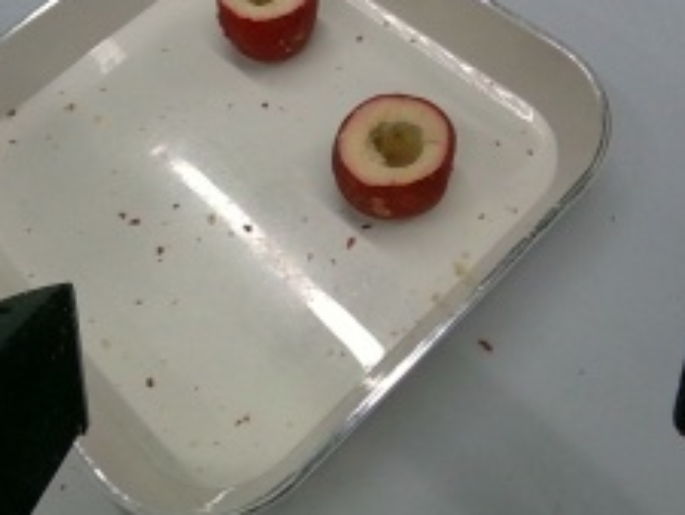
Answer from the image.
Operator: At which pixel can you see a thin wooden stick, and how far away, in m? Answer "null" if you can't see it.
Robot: null
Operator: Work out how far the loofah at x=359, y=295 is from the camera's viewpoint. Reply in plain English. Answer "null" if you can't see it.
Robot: null
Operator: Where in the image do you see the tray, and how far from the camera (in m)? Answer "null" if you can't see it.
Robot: x=178, y=275, 0.168 m
